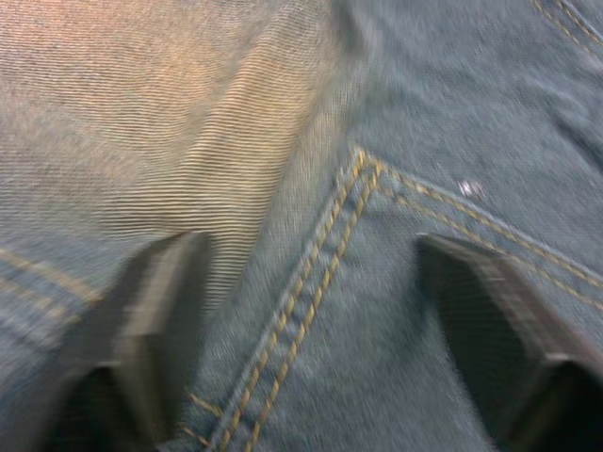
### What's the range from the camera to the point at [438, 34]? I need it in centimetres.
13.1 centimetres

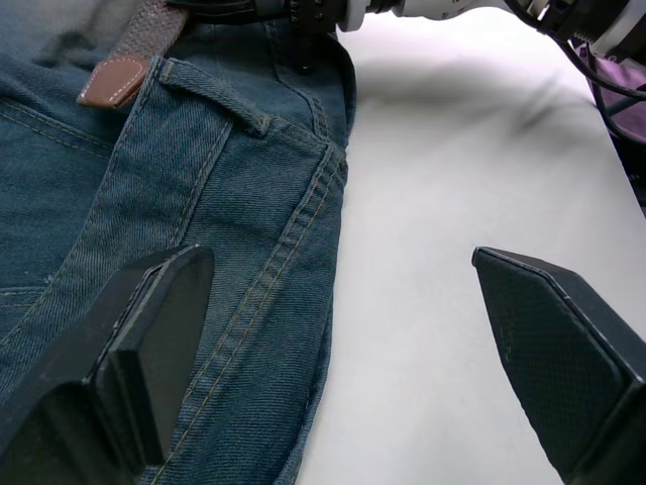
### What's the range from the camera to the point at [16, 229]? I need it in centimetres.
15.8 centimetres

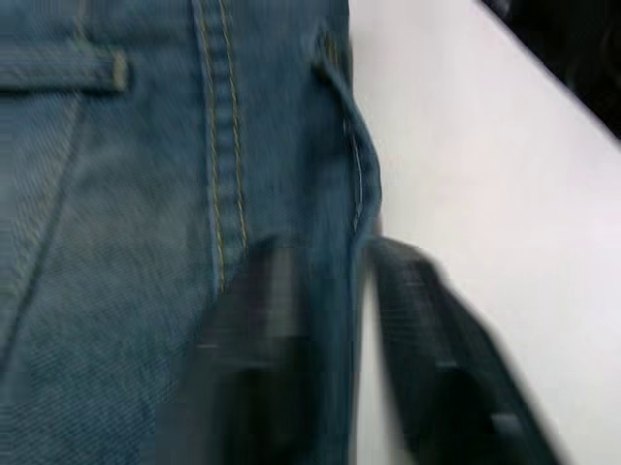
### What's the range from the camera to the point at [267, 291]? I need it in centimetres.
6.7 centimetres

